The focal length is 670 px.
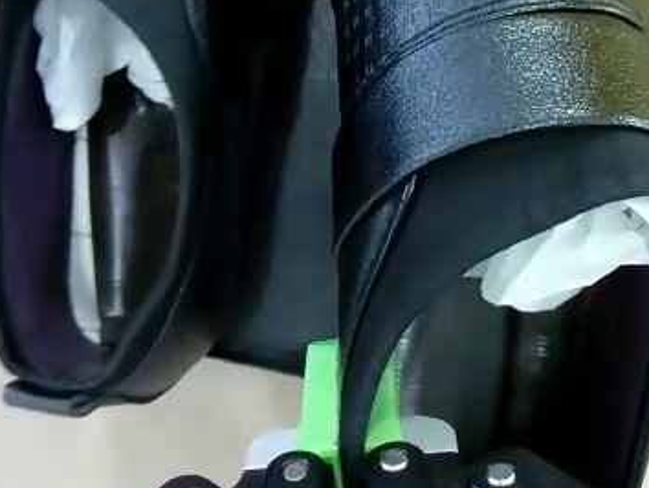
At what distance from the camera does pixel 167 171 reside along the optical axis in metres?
0.20

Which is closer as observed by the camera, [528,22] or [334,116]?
[528,22]

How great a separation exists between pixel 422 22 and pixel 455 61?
11 mm

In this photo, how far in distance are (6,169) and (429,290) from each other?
0.433 feet

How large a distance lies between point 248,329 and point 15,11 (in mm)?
140

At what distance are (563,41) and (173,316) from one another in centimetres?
11.0

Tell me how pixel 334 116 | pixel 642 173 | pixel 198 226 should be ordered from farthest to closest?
1. pixel 334 116
2. pixel 198 226
3. pixel 642 173

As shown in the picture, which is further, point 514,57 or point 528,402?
point 528,402

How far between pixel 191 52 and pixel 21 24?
0.05 metres

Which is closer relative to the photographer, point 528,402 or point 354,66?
point 354,66

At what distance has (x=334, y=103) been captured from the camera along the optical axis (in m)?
0.23

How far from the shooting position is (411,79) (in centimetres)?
10.9

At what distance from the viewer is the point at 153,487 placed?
0.31 metres

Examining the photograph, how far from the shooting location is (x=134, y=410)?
0.32 m

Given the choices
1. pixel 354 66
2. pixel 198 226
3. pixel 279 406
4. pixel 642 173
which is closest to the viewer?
pixel 642 173

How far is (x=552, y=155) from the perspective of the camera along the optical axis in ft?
0.31

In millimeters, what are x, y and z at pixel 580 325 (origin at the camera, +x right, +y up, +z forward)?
(62, -21, 154)

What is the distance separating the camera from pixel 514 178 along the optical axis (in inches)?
3.78

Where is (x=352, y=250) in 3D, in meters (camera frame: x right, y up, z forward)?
(0.005, -0.001, 0.112)

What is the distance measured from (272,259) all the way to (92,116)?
0.08 metres

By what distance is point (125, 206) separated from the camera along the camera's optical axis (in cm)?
20.2

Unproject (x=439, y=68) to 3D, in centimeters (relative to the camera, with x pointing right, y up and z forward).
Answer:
(1.9, 2.9, 10.6)

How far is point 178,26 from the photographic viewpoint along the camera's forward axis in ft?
0.48
